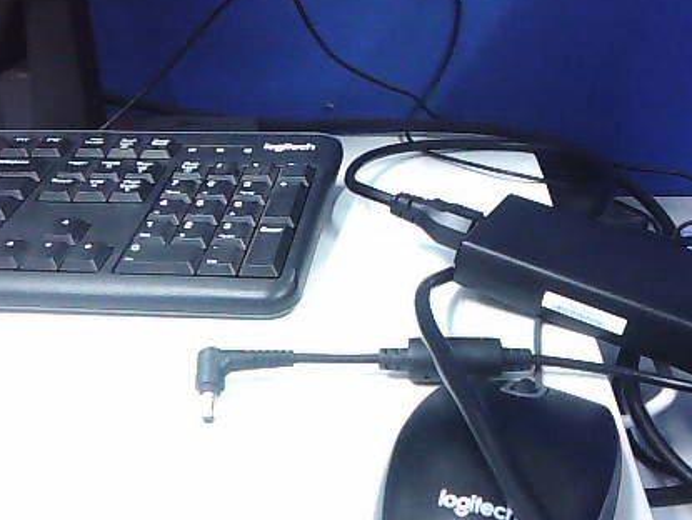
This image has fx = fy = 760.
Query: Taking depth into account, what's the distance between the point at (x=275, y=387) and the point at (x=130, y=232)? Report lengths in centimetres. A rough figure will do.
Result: 12 cm
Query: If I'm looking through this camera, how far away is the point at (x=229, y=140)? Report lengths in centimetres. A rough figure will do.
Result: 44 cm
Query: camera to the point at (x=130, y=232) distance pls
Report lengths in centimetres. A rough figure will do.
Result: 36 cm
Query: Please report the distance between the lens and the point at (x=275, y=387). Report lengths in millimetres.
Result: 288 mm
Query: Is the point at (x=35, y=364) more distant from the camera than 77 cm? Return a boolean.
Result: False
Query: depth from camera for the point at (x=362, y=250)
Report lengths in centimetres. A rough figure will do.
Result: 38 cm
